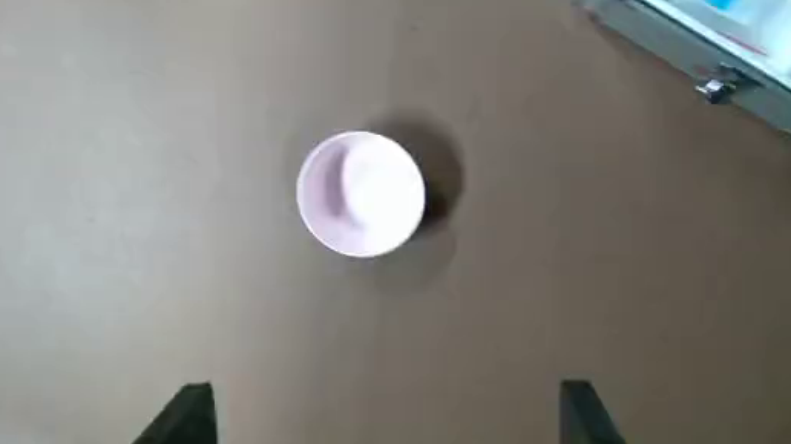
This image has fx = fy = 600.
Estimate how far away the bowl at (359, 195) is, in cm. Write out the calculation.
Physical size ≈ 12.2 cm
Edges: (296, 194), (425, 194)
Apparent size = 425 − 296 = 129 px
Distance from the camera = focal length × physical size ÷ apparent size = 600 × 12.2 ÷ 129 = 56.7 cm
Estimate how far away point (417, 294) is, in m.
0.62
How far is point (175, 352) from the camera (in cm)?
64.2
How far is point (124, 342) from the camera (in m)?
0.64
